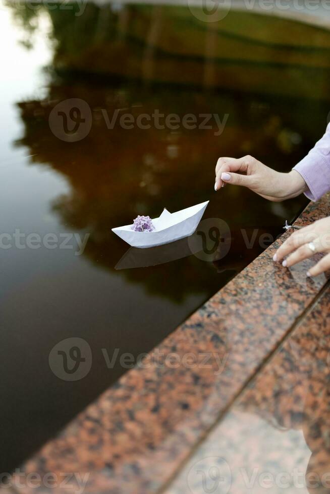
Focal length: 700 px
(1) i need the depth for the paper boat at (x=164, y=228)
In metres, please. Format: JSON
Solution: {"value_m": 1.2}
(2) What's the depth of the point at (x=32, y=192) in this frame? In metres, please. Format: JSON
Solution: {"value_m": 1.3}
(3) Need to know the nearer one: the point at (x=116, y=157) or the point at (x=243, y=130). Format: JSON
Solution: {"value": "point at (x=116, y=157)"}
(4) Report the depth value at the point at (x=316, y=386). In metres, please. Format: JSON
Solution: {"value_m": 0.9}
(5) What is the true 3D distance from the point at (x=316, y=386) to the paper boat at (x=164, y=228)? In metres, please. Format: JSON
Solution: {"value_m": 0.4}
